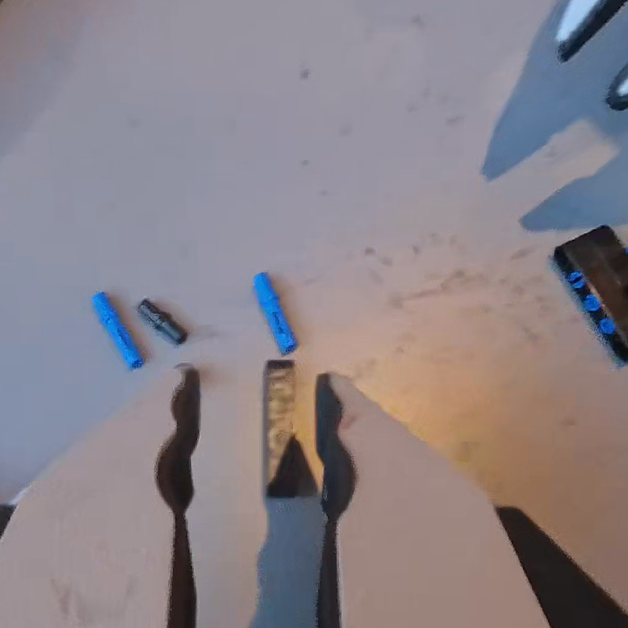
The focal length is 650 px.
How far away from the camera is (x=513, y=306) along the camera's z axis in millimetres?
204

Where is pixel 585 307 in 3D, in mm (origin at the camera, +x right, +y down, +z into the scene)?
(79, 1, 204)

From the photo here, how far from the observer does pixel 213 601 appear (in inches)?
6.34

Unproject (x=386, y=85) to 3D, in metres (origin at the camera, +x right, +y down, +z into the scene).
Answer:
(0.021, -0.069, 0.232)

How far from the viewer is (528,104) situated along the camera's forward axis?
0.764 ft

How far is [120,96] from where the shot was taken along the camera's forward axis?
222 mm

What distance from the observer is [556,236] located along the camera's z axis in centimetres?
21.4

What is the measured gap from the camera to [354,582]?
0.254 feet

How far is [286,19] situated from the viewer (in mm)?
239

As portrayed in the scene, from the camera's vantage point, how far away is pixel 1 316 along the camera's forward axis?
18.9 cm

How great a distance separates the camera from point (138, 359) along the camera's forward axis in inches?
7.18
